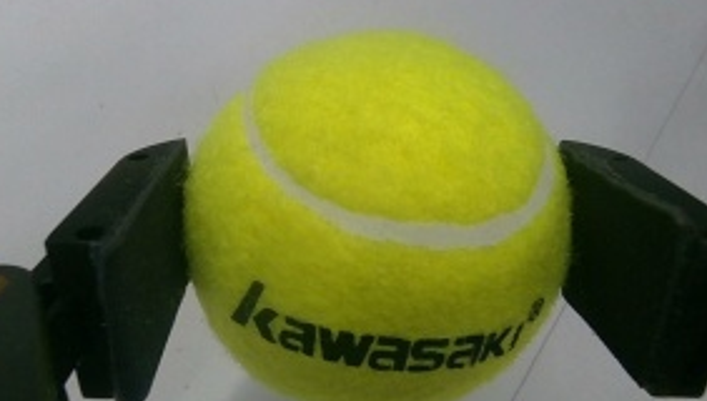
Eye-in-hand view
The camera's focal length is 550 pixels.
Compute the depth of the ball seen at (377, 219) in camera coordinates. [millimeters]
Around 81 mm.
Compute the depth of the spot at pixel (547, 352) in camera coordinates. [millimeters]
Around 196 mm.
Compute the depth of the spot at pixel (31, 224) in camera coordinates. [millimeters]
Around 188 mm.
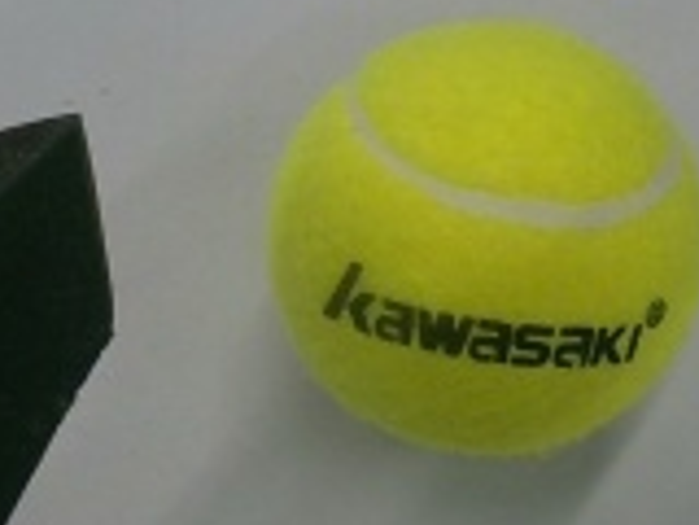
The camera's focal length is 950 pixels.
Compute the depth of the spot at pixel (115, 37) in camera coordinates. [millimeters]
Around 196 mm.
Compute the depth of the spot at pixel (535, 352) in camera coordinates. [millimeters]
Around 119 mm.
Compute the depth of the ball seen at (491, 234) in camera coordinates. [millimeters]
Around 117 mm.
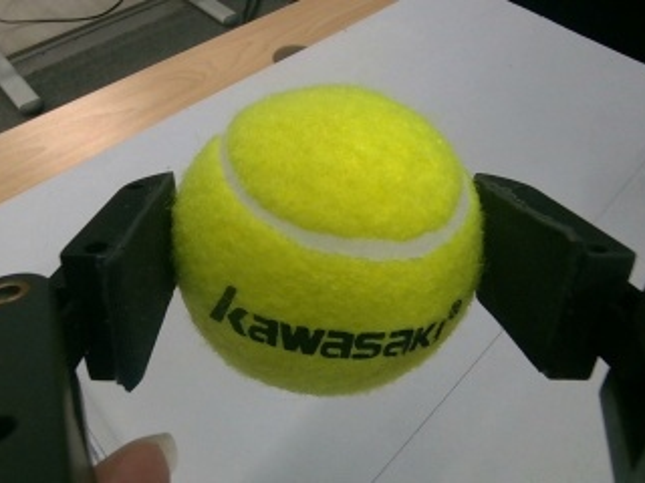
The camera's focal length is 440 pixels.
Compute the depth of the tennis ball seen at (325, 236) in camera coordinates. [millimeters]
Around 81 mm.
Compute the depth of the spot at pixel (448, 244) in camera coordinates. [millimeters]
Around 89 mm.
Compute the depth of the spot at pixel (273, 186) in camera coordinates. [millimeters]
Around 85 mm.
